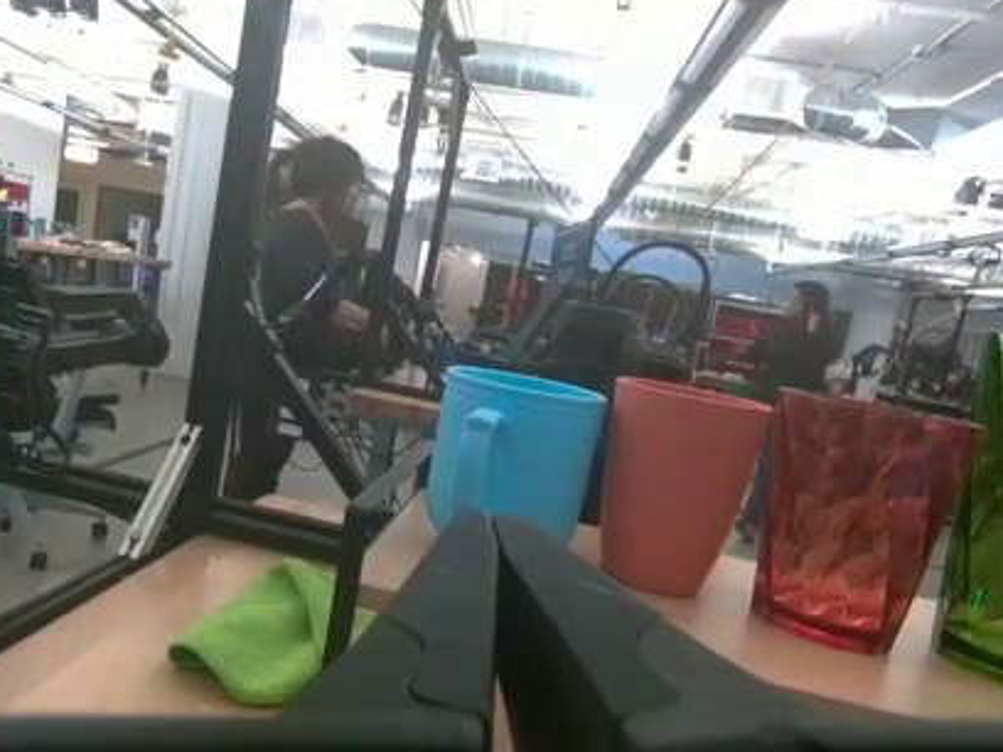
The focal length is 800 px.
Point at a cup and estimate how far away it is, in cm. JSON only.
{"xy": [687, 431], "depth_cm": 39.7}
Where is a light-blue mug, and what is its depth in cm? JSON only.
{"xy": [517, 436], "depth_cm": 38.6}
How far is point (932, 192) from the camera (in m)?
4.64
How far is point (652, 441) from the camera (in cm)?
40.6
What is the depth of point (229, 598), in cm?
66.7
